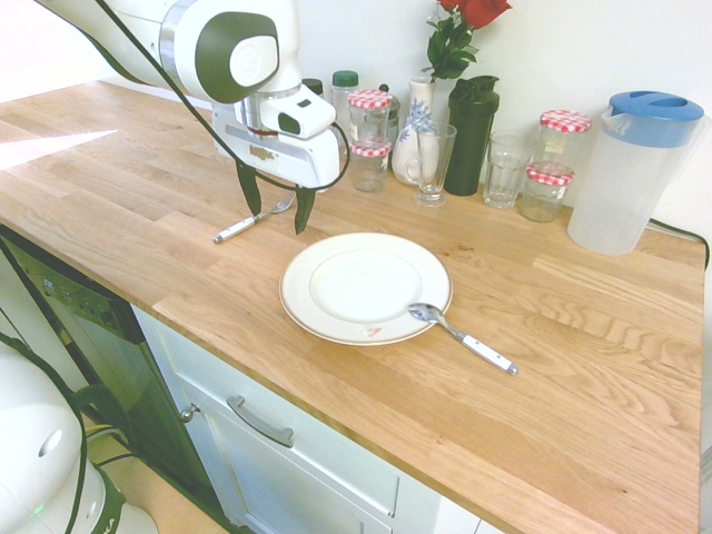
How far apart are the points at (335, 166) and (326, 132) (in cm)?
4.5
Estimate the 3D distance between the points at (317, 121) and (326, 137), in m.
0.028
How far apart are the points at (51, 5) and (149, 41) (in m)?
0.078
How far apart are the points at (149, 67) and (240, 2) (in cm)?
11.3
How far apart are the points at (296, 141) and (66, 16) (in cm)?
24.9
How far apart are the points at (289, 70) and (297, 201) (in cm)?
17.7
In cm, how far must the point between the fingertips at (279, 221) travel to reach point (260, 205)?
4.3
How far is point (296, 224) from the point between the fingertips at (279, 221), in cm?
4.8
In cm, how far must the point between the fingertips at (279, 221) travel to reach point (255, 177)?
7.7
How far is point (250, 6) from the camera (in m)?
0.435
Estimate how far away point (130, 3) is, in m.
0.431
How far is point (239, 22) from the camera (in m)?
0.414
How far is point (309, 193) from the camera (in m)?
0.624
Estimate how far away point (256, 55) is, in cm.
43.9
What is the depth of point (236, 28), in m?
0.411
